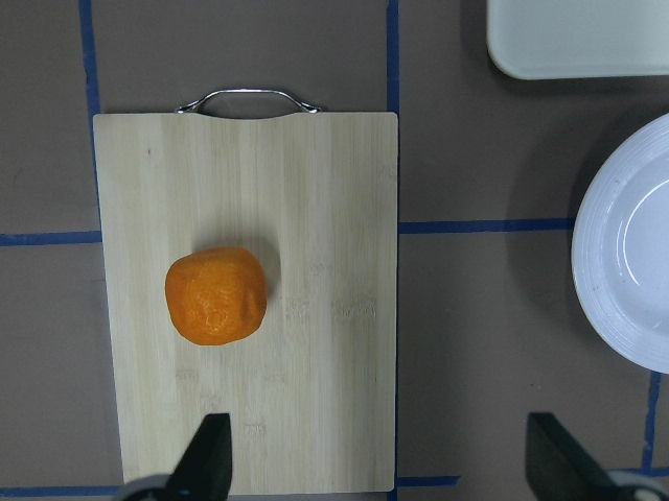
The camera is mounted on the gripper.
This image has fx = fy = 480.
**If you ran np.fliplr on the photo, which side would the round white plate at [621, 232] appear on, right or left?**
left

**Would it be wrong to say the orange at [214, 286] is in the right half of the picture?**
yes

